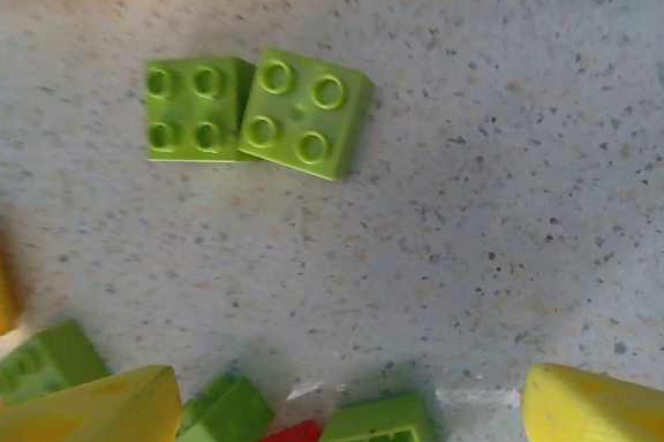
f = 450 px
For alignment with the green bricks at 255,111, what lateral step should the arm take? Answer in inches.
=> 1.1 inches left
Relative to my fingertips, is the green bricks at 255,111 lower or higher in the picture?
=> higher
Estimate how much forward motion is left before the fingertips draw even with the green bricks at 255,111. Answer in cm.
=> 6.5 centimeters
